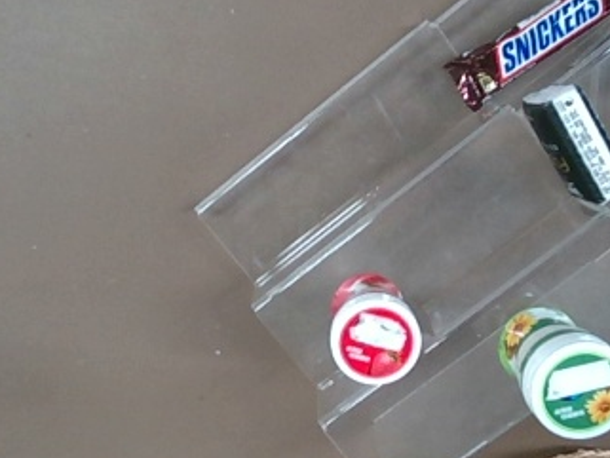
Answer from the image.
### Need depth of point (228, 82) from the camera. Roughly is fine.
59 centimeters

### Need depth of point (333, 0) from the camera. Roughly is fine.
57 centimeters

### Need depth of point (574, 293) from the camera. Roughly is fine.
51 centimeters

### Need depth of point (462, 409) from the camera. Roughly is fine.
54 centimeters

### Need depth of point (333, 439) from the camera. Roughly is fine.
61 centimeters

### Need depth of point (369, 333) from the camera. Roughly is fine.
40 centimeters

